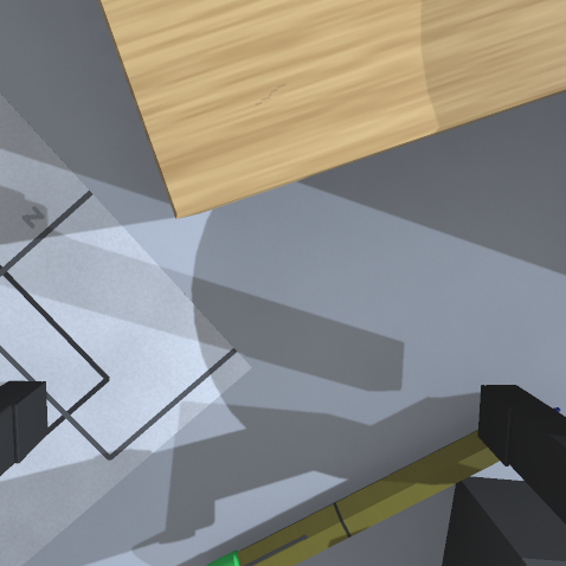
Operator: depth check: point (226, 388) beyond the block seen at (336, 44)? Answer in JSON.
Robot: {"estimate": true}
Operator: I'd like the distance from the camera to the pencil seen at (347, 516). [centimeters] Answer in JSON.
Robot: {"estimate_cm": 13.2}
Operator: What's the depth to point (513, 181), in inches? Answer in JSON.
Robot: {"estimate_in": 5.1}
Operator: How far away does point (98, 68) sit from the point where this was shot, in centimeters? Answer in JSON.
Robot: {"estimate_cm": 11.9}
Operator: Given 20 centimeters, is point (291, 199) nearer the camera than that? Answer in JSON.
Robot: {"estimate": true}
